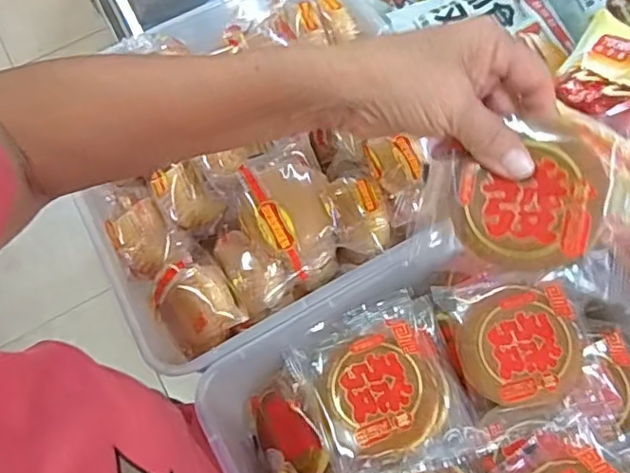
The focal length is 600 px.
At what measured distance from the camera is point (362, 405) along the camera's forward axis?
374 millimetres

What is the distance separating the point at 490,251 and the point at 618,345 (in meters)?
0.143

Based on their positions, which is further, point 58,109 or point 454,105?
point 58,109

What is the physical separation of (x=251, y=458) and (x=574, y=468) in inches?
8.69

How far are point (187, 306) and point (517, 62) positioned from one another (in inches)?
9.78

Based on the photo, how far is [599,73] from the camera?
1.289 feet

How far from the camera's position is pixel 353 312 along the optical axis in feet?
1.337

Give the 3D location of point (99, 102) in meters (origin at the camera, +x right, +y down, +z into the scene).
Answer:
(-0.109, -0.068, 0.301)

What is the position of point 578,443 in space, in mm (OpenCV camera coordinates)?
(160, 126, 364)

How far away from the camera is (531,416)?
37.7 cm

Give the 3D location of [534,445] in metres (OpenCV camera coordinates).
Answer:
(0.135, 0.128, 0.368)

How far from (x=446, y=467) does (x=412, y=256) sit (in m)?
0.137

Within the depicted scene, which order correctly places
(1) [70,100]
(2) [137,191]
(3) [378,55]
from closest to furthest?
(3) [378,55] < (1) [70,100] < (2) [137,191]

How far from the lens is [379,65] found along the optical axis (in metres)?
0.266

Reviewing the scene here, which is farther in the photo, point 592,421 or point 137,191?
point 137,191

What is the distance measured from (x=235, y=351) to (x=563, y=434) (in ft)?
0.689

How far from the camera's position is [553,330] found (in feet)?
1.241

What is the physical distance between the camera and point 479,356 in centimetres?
38.5

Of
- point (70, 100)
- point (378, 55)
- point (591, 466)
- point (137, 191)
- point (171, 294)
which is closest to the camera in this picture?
point (378, 55)

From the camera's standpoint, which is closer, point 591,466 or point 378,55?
point 378,55

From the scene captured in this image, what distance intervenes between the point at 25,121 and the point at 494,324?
0.977 ft

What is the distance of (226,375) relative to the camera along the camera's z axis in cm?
38.7

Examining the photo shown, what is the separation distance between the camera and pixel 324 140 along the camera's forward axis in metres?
0.455
